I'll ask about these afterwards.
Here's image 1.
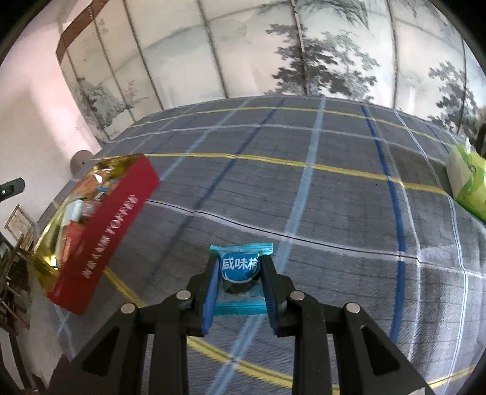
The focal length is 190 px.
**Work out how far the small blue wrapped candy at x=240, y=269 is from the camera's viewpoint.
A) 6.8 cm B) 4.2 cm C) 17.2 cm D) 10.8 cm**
D)

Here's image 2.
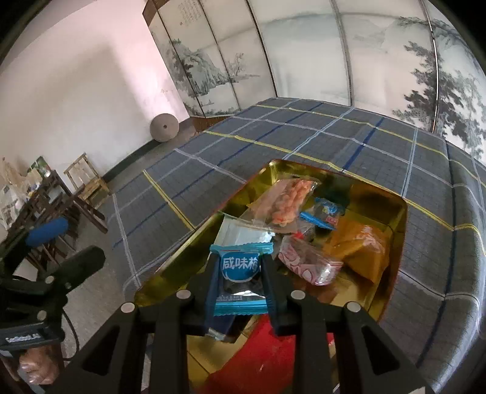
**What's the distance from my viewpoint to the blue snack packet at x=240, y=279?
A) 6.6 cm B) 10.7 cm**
B)

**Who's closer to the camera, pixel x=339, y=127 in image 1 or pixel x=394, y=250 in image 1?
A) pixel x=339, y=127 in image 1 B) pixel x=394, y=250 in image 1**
B)

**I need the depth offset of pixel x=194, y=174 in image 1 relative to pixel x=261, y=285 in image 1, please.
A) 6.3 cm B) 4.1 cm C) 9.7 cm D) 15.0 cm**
D)

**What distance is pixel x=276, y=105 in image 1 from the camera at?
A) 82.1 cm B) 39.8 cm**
B)

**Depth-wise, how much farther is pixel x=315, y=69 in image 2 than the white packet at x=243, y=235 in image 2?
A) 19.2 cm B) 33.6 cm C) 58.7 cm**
C)

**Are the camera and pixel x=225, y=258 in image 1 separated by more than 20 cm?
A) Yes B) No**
B)

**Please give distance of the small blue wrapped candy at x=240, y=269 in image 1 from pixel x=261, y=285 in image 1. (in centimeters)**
1.6 cm

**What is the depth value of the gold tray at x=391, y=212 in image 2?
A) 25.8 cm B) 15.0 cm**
B)

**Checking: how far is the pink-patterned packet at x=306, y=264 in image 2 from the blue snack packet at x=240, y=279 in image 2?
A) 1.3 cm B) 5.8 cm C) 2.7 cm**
B)

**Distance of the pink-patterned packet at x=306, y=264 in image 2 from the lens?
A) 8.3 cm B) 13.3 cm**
B)

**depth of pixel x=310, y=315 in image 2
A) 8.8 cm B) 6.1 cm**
B)

